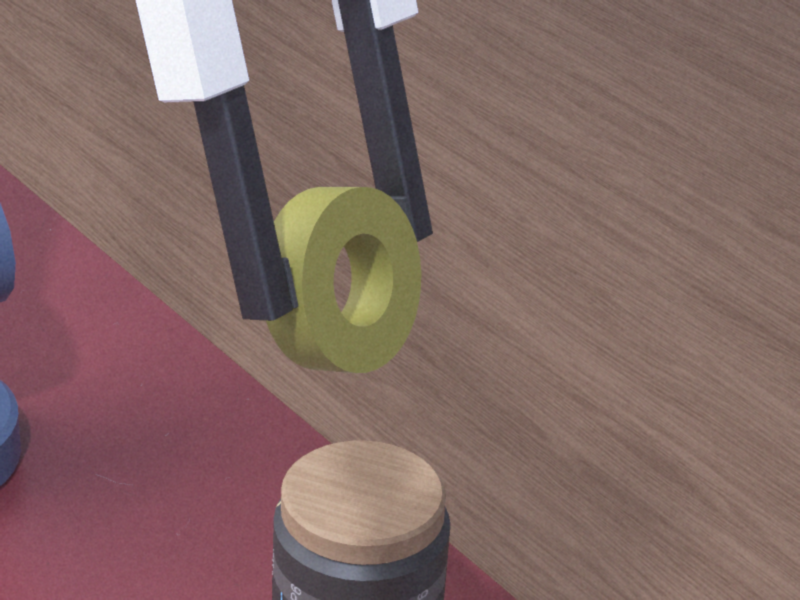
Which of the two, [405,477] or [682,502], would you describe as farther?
[682,502]

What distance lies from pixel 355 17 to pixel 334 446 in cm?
31.5

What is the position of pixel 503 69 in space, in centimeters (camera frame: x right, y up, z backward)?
(15.8, 35.1, -299.2)

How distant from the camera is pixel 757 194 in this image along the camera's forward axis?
2714 mm

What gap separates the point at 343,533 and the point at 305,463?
0.054m

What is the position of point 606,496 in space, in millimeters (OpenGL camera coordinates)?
(225, -215, -2145)

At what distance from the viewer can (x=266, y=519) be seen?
3.611ft

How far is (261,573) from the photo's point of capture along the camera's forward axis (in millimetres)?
1063

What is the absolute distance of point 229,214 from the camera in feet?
2.090

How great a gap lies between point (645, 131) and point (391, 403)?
2.557 ft

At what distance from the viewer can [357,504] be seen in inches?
35.87

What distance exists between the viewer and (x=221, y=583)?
1.054 meters

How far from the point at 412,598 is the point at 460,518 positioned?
1.192m

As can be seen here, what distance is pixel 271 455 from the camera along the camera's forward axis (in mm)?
1149

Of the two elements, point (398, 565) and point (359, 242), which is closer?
point (359, 242)

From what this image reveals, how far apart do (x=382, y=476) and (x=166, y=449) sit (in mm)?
254

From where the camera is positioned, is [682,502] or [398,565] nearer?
[398,565]

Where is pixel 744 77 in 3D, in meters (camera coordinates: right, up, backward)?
(0.528, 0.341, -3.012)

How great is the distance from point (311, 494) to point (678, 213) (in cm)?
180.6

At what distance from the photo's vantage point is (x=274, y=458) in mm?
1147

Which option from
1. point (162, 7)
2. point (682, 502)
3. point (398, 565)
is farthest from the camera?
point (682, 502)

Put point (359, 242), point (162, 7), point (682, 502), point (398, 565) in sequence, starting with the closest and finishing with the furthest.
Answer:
point (162, 7) < point (359, 242) < point (398, 565) < point (682, 502)

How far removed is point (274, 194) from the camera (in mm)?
2645
